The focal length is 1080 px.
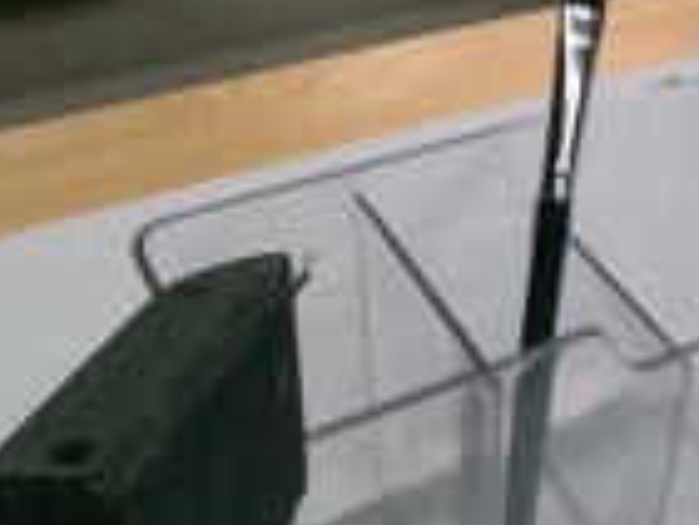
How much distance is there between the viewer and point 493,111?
0.413 meters

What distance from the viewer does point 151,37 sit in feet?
5.667

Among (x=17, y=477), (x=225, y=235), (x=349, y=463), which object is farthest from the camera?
(x=225, y=235)

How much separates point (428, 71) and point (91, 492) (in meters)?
0.423

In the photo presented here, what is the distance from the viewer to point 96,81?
1.640m

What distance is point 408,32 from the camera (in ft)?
5.643

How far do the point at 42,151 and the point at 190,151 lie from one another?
55mm

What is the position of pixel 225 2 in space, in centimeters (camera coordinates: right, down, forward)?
(-19.2, -42.2, 181.5)

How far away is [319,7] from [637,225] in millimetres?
1594

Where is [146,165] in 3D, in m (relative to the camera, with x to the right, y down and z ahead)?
(-0.074, -0.037, 0.431)

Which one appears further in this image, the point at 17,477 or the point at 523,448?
the point at 523,448

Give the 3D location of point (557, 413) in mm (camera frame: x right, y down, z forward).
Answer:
(36, 26, 184)

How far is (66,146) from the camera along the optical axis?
1.453ft

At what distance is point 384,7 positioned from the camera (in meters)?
1.778

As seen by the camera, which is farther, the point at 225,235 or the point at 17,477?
the point at 225,235

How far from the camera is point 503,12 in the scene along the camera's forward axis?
1.758 meters

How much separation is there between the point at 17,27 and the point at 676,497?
1698 millimetres

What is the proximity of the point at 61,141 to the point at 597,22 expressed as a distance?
0.283 m

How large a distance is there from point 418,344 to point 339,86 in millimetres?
279

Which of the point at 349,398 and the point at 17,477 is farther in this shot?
the point at 349,398

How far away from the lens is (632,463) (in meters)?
0.204

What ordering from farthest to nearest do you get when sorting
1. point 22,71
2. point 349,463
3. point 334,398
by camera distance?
point 22,71 → point 334,398 → point 349,463

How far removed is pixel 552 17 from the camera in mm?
508
